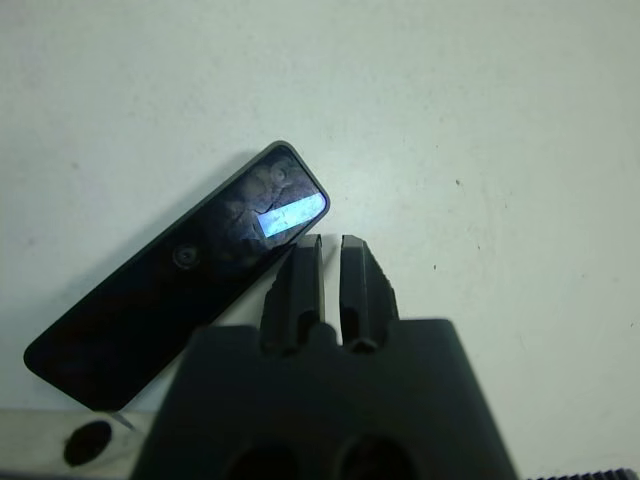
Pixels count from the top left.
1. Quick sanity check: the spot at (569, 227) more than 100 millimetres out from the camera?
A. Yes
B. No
A. Yes
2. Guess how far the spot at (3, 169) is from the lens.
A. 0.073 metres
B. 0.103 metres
A. 0.073 metres
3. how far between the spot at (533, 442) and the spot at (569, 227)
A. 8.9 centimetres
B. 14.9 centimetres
B. 14.9 centimetres
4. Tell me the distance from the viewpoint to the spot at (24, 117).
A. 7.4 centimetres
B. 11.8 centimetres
A. 7.4 centimetres
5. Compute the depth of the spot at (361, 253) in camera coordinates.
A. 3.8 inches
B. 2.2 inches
A. 3.8 inches
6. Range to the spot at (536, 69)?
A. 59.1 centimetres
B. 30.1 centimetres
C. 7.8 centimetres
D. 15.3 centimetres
D. 15.3 centimetres
